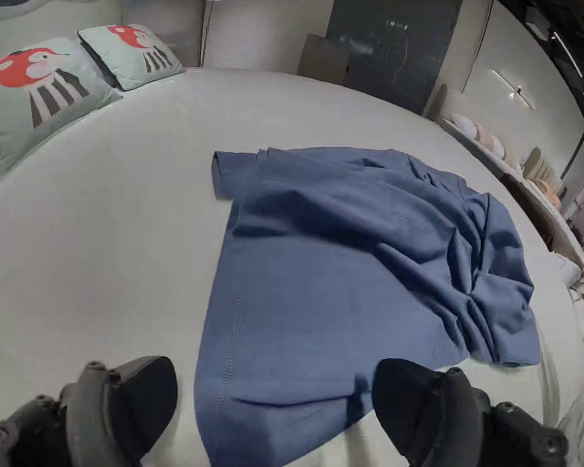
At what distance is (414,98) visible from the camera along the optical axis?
229.6 cm

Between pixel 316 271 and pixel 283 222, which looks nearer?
pixel 316 271

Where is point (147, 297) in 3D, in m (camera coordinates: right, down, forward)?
(-0.095, 0.040, 0.123)

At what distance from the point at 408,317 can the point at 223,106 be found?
0.48 metres

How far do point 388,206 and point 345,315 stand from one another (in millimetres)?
110

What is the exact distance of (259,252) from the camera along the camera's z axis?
0.16 meters

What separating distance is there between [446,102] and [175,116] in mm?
3079

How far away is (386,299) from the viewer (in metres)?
0.14

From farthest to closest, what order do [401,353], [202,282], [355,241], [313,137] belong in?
[313,137] > [355,241] > [202,282] > [401,353]

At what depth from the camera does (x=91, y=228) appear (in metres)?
0.15

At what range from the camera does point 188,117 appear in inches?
13.51

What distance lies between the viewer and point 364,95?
995 millimetres

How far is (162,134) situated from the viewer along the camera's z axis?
0.28 meters

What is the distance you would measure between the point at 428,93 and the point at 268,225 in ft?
10.72

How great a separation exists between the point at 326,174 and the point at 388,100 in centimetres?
297.2

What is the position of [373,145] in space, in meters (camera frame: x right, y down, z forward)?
(0.155, -0.170, 0.393)

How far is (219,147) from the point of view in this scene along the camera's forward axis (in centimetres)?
27.0

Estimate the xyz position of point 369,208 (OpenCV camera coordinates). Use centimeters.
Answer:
(6.6, -2.2, 18.4)

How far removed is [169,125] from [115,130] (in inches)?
4.31

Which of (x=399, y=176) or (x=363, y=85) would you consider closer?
(x=399, y=176)

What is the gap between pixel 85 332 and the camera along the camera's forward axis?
0.09 meters

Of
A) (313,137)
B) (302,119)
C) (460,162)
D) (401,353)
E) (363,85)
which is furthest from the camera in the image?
(363,85)

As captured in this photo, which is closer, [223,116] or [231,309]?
[231,309]
